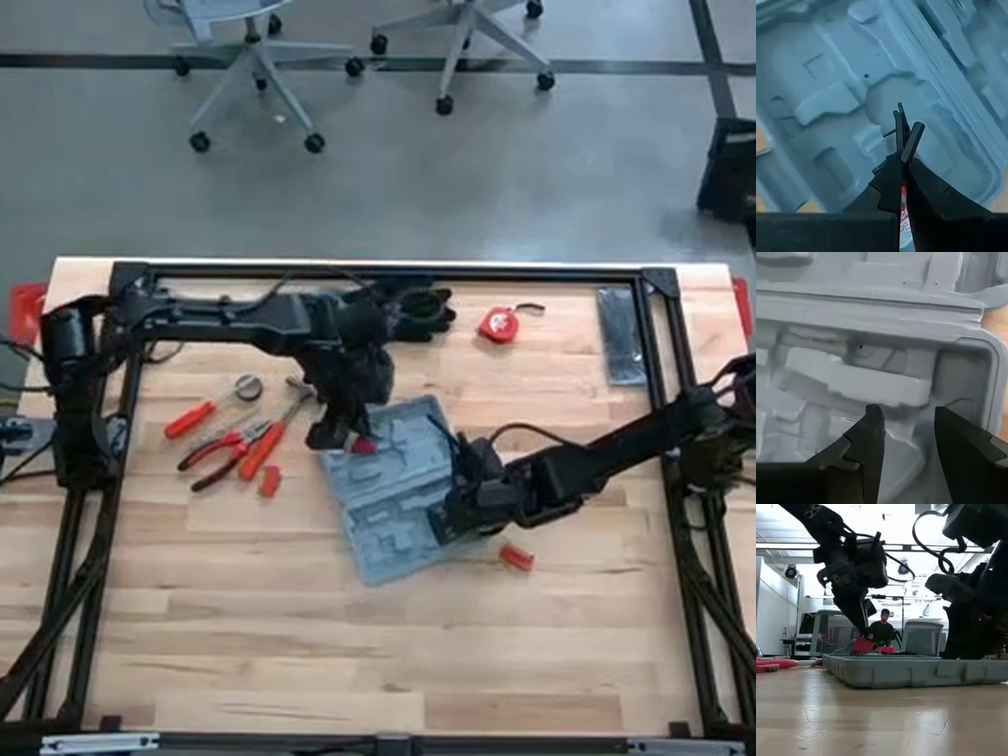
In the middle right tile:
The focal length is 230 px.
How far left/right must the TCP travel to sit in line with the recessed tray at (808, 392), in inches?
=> 2.4 in left
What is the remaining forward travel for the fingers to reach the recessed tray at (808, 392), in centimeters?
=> About 2.9 cm
